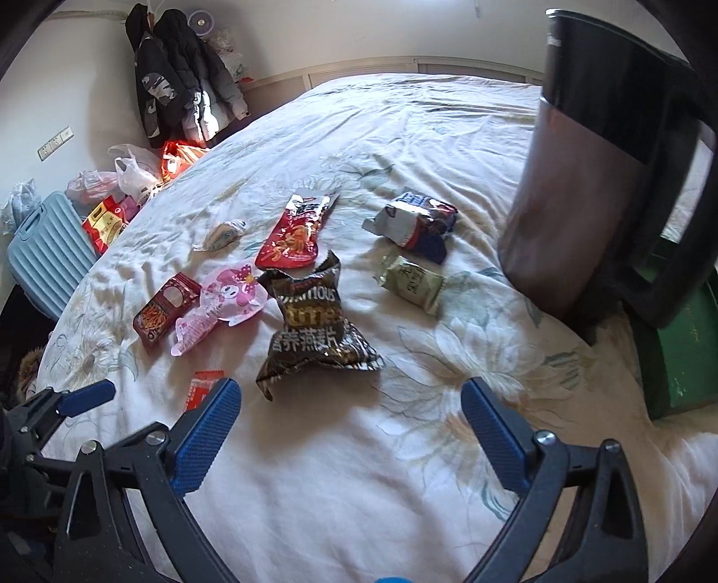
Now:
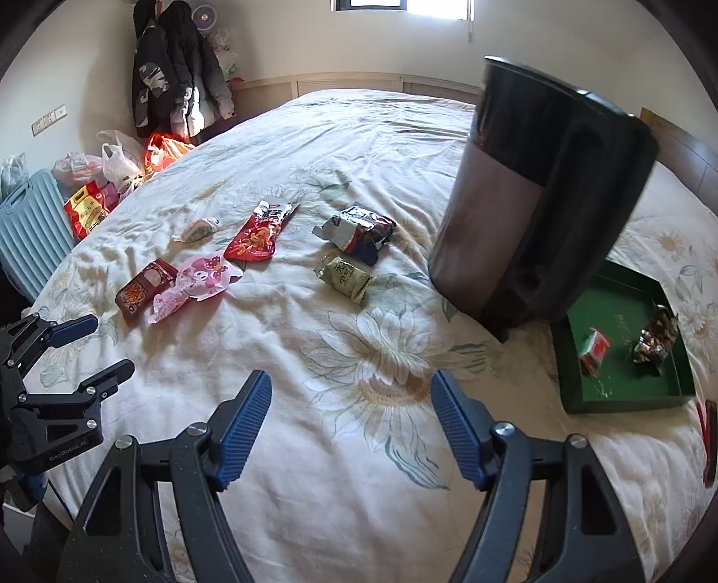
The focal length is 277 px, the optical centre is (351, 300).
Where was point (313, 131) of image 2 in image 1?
[337, 117]
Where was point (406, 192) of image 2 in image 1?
[457, 173]
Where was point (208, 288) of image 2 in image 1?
[242, 307]
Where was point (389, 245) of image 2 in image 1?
[453, 235]
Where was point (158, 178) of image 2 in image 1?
[174, 184]
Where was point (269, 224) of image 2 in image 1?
[307, 221]
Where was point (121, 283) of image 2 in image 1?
[138, 305]
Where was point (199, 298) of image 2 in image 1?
[231, 322]
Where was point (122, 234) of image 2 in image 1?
[139, 248]
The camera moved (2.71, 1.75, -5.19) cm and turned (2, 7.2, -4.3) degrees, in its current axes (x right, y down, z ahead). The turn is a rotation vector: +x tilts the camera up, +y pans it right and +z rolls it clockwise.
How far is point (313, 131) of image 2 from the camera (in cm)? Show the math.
Same point in image 1: (337, 117)
Lens distortion: too large to triangulate
Depth by eye ≈ 60.8 cm
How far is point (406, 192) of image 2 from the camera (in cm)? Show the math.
Same point in image 1: (457, 173)
Lens distortion: too large to triangulate
Depth by eye ≈ 39.1 cm
